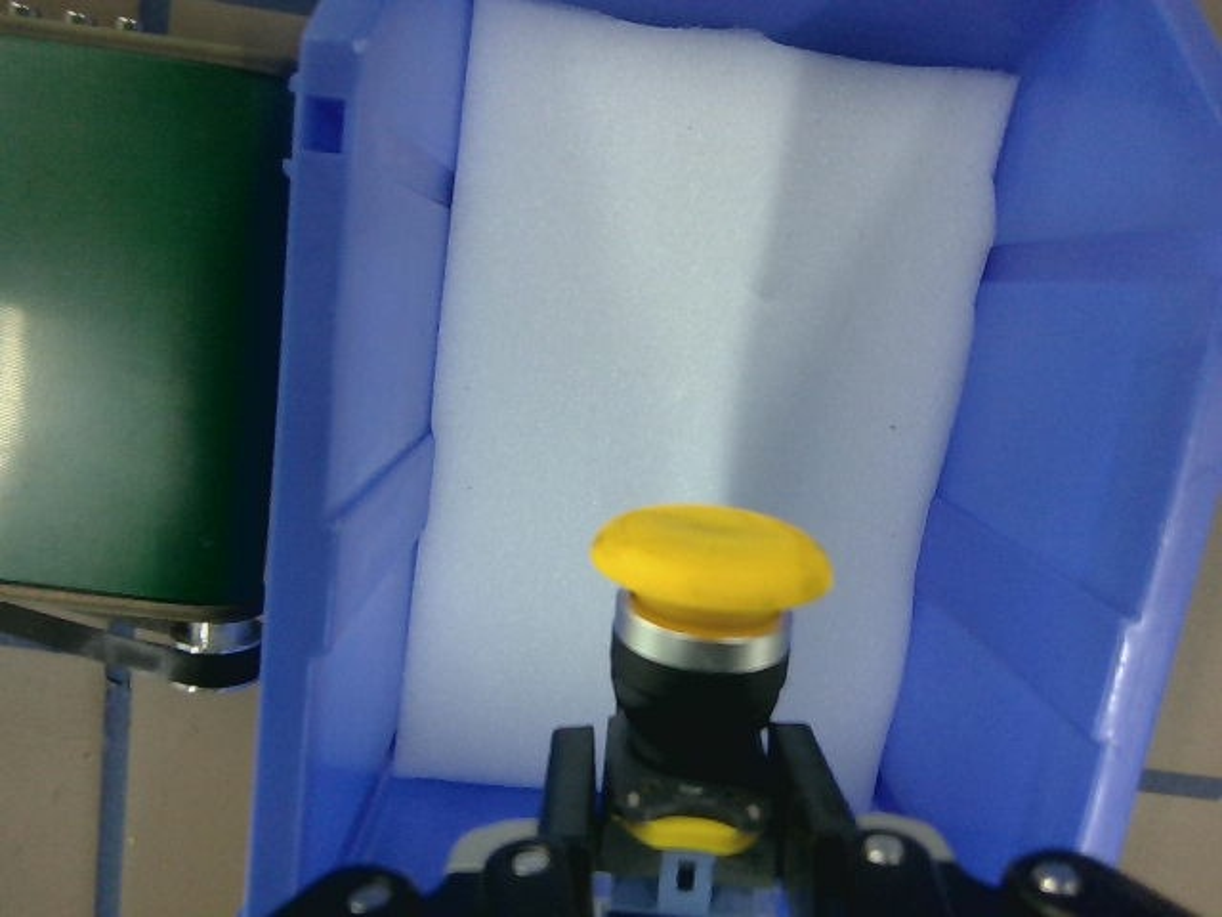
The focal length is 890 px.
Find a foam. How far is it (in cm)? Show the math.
Location: (722, 234)
Edge pixels: (436, 383), (945, 441)
Apparent size = sqrt((945 - 436)**2 + (441 - 383)**2) = 512 px
Real size ~ 16.8 cm
Distance from the camera = focal length * real size / apparent size = 890 * 16.8 / 512 = 29.2 cm
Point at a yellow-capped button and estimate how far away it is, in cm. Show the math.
Location: (711, 572)
Edge pixels: (600, 570), (831, 570)
Apparent size = 831 - 600 = 231 px
Real size ~ 3.9 cm
Distance from the camera = focal length * real size / apparent size = 890 * 3.9 / 231 = 15.0 cm
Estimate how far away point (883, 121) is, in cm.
27.4
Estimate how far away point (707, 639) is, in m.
0.141
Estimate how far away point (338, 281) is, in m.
0.177
